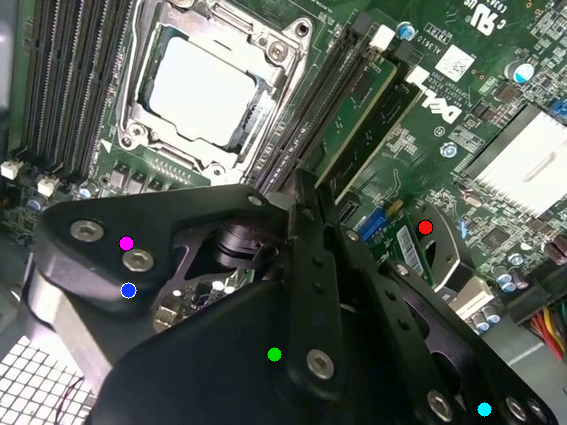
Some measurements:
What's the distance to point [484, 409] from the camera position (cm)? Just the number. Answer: 8
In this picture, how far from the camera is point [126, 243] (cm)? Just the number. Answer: 7
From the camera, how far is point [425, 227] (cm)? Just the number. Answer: 16
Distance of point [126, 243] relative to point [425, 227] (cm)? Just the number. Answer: 13
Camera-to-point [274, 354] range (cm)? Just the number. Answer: 7
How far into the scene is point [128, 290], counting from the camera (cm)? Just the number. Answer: 7
